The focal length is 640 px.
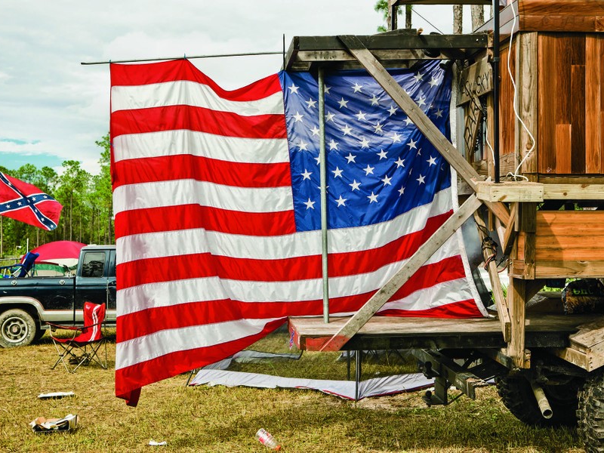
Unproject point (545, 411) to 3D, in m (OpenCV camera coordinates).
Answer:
(1.82, 1.38, 4.78)

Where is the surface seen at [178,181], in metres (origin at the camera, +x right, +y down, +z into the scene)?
(-1.07, -0.39, 5.51)

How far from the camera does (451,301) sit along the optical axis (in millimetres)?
5821

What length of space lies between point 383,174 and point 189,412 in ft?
11.6

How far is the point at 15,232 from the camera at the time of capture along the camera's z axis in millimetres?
63786

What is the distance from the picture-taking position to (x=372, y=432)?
6.24 meters

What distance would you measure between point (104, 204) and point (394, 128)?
134 ft

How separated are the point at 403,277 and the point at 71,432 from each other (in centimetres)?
409

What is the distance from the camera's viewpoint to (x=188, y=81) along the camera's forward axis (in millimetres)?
5559

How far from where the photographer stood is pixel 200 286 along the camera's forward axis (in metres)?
5.53

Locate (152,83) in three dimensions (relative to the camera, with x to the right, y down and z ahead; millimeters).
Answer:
(-1289, -1237, 5489)

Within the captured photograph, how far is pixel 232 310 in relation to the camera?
5.64 metres

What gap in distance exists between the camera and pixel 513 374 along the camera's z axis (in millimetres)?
5263

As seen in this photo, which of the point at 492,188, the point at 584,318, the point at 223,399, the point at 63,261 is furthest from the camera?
the point at 63,261

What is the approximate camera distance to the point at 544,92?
184 inches

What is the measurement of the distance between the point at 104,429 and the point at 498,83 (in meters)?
5.14

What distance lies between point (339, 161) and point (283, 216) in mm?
712

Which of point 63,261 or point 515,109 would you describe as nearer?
point 515,109

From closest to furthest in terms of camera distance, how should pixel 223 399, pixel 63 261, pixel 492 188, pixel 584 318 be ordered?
pixel 492 188 < pixel 584 318 < pixel 223 399 < pixel 63 261

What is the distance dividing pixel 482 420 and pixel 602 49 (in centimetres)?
376

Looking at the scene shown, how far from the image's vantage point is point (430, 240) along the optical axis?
15.7 ft

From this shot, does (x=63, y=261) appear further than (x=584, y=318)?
Yes

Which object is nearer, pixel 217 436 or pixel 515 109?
pixel 515 109
